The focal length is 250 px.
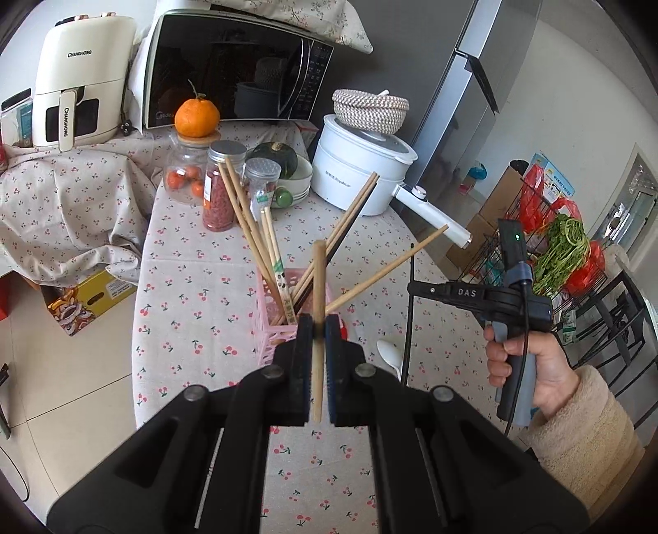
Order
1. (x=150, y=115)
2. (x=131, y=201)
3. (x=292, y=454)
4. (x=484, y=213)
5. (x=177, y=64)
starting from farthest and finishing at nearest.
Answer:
(x=484, y=213), (x=131, y=201), (x=150, y=115), (x=177, y=64), (x=292, y=454)

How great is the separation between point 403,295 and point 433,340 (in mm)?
102

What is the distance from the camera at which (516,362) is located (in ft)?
0.593

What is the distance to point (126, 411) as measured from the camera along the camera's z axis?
1.198 ft

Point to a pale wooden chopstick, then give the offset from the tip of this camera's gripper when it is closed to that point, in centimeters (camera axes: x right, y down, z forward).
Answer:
(318,288), offset (0.0, -1.9, 0.2)

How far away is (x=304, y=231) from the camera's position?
0.487m

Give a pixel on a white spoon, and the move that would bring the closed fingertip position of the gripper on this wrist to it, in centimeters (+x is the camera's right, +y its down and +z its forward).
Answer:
[391, 355], offset (10.4, 10.3, 20.0)

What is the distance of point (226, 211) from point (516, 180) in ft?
3.881

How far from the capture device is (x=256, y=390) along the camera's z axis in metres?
0.066

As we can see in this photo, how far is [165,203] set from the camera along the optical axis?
0.413 m

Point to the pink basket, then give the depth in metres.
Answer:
(274, 329), 0.213 metres

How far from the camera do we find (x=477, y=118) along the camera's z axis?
0.708 metres

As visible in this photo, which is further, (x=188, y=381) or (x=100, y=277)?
(x=100, y=277)

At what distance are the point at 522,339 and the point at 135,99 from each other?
740mm

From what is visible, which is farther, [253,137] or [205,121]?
[253,137]

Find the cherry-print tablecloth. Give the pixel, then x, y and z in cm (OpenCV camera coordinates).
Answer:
[198,263], at (-18.1, 0.7, 35.2)

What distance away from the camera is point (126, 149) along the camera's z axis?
37.4 centimetres

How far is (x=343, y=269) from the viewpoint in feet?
1.470

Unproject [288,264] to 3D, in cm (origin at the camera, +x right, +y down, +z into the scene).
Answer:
(-4.8, 1.0, 41.3)

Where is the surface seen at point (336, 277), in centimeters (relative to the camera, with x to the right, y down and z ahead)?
(3.1, 3.2, 42.7)

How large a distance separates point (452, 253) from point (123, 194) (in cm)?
138.2
